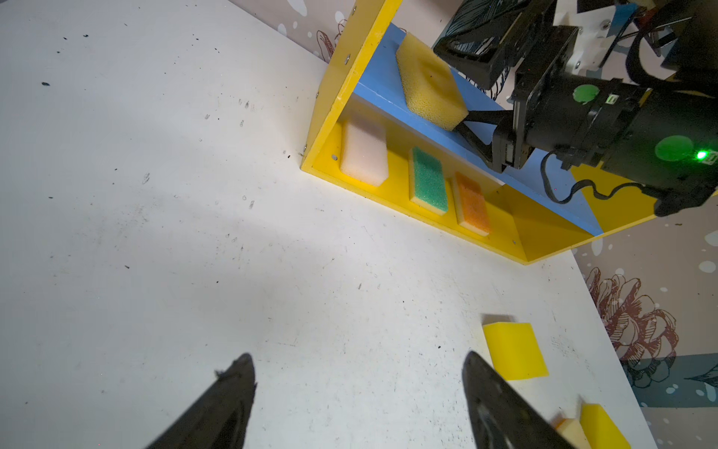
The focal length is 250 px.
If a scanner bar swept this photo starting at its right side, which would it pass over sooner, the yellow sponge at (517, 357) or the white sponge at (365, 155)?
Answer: the yellow sponge
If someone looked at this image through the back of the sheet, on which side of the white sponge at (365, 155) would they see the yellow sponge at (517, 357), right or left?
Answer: left
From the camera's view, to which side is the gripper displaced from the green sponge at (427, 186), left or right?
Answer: left
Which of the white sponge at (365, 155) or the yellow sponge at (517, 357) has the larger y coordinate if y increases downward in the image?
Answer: the yellow sponge
